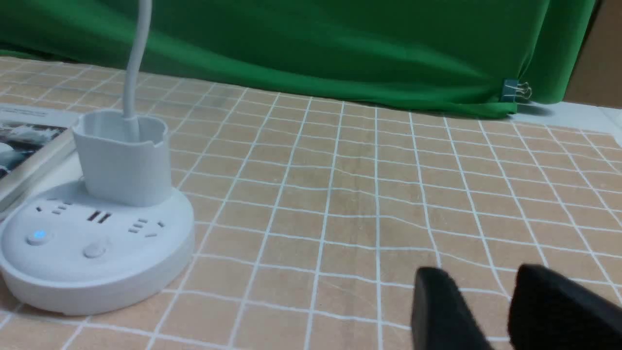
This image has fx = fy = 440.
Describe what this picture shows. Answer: A table with a tan surface and a grid of pale lines has a round white device with two buttons on the left, a draped cloth behind it, and dark gripper fingers at the lower right.
Determine whether the point at (319, 237) is positioned farther from the camera than the point at (142, 87). Yes or no? Answer: no
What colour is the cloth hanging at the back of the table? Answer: The cloth at the back is green.
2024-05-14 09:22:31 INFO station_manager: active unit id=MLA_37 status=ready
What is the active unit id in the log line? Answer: MLA_37
which one is more distant the point at (353, 107) or the point at (403, 239) Answer: That's the point at (353, 107).
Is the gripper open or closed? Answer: The gripper looks open, with a gap between its two dark fingers.
